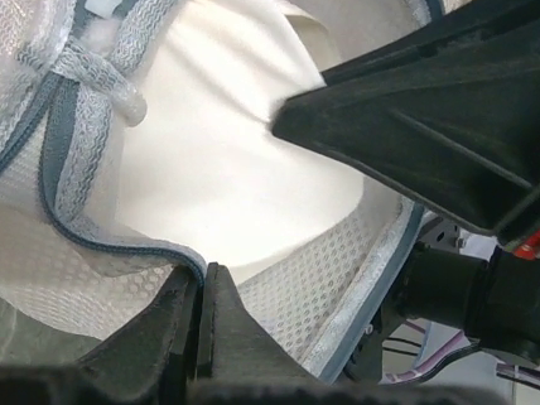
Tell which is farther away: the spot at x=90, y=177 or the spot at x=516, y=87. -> the spot at x=516, y=87
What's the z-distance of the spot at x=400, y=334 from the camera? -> 52.5 cm
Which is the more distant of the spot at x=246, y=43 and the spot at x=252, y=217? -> the spot at x=252, y=217
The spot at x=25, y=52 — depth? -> 11.1 cm
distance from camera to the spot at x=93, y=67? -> 12.0 cm
